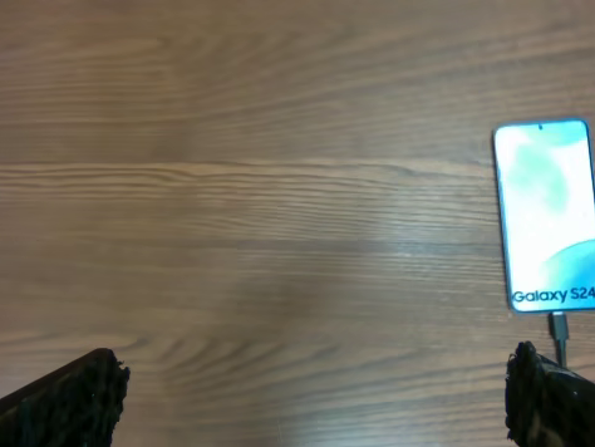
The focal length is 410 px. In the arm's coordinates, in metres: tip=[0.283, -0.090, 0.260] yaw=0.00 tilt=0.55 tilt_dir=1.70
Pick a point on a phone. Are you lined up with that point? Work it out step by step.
Phone: at (541, 150)
Spot straight below the gripper: (340, 292)
Offset right in the image ≈ 0.168 m
Offset up in the image ≈ 0.122 m
Image right, in the arm's axes = (cos(yaw), sin(yaw)) = (cos(0.00), sin(0.00)) = (1.000, 0.000)
Image up, in the arm's axes = (-sin(yaw), cos(yaw)) = (0.000, 1.000)
Move = offset right × image right + offset up × image up = 0.168 × (1.000, 0.000) + 0.122 × (0.000, 1.000) = (0.168, 0.122) m
New position = tip + move = (0.283, -0.090) + (0.168, 0.122) = (0.451, 0.032) m
Length of the move = √(0.168² + 0.122²) = 0.208 m
Lined up (within 0.02 m)? 0.208 ≥ 0.02, so no
